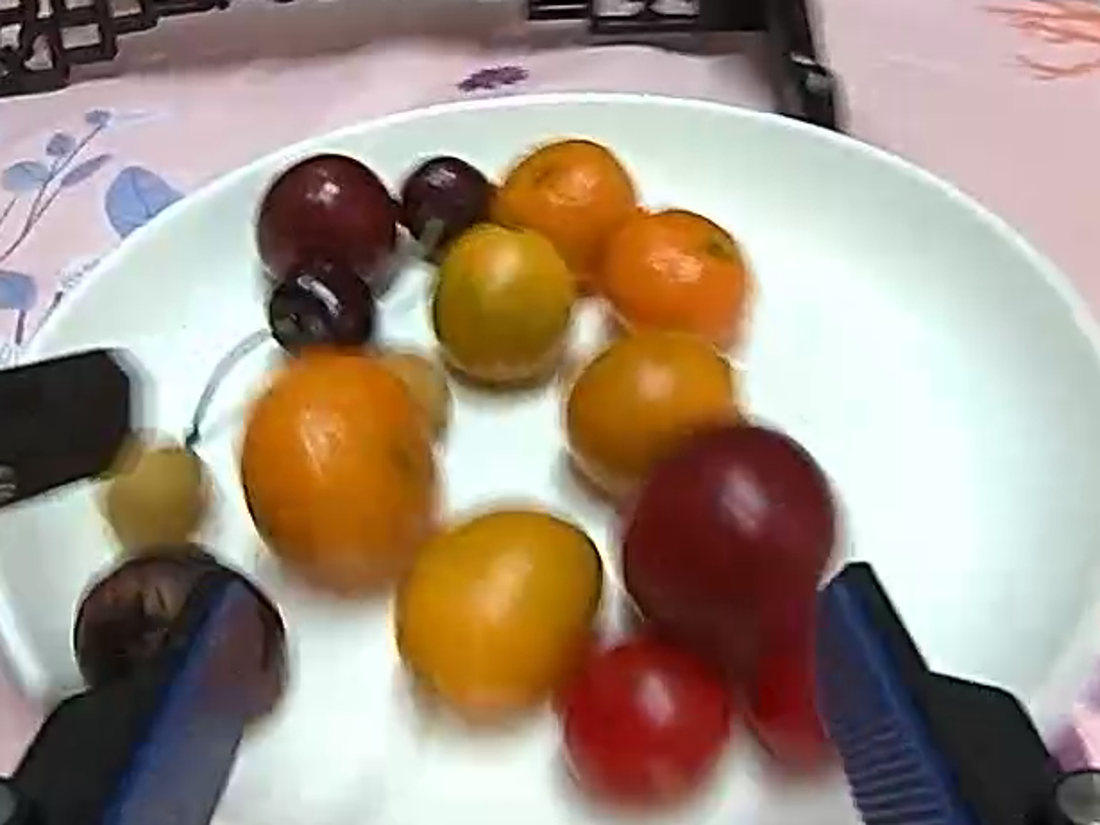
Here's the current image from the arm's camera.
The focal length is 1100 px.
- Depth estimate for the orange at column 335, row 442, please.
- 0.21 m, roughly.
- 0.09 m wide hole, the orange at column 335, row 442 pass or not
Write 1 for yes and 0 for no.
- 1
